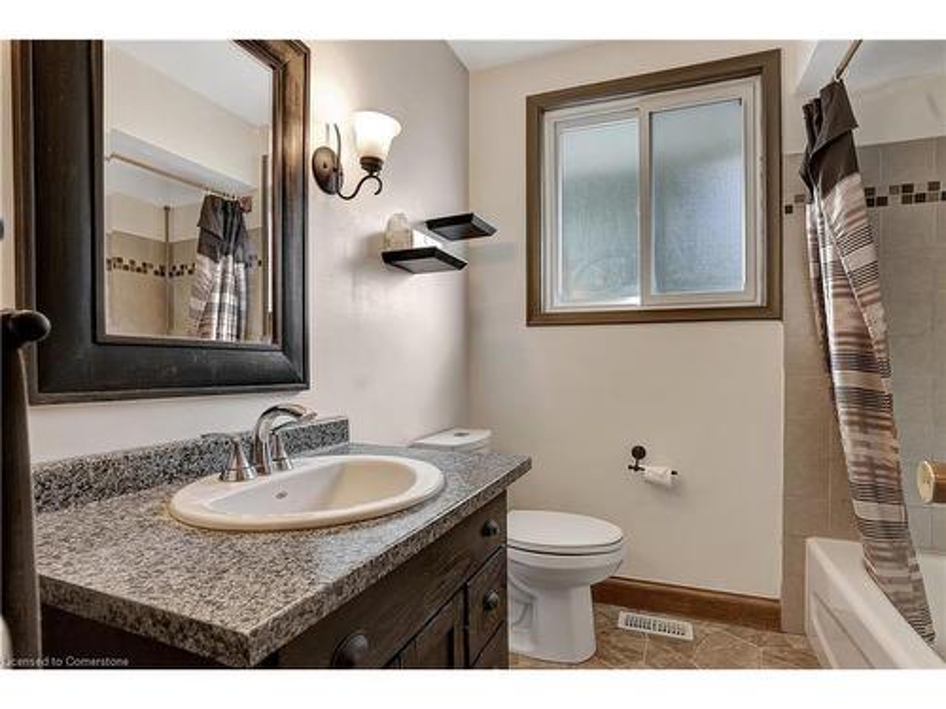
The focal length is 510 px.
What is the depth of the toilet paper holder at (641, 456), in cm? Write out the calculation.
Edges: (627, 467), (678, 472)
Actual size ~ 20.9 cm
Apparent size = sqrt((678 - 627)**2 + (472 - 467)**2) = 51 px
Depth = focal length * actual size / apparent size = 510 * 20.9 / 51 = 209.0 cm
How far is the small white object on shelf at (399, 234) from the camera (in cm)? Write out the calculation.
Edges: (398, 212), (398, 250)
Actual size ~ 12.6 cm
Apparent size = 250 - 212 = 38 px
Depth = focal length * actual size / apparent size = 510 * 12.6 / 38 = 169.1 cm
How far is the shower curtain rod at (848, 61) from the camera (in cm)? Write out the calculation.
Edges: (859, 39), (835, 80)
Actual size ~ 14.9 cm
Apparent size = sqrt((859 - 835)**2 + (80 - 39)**2) = 48 px
Depth = focal length * actual size / apparent size = 510 * 14.9 / 48 = 158.3 cm
